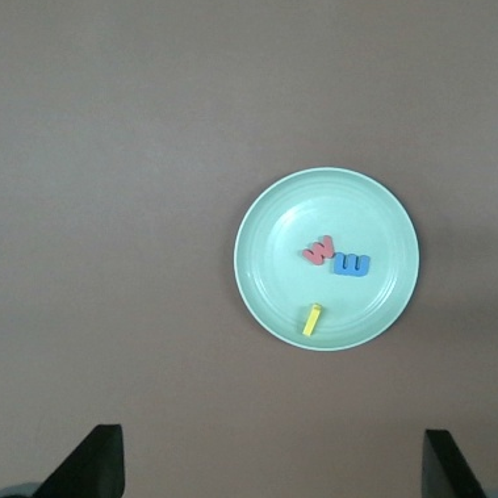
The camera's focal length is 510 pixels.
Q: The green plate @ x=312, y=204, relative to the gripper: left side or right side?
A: right
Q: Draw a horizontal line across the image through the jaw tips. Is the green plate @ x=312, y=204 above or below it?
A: Above
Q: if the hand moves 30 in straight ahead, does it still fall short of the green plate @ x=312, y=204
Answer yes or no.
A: No
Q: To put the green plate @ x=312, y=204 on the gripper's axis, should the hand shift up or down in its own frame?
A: Up
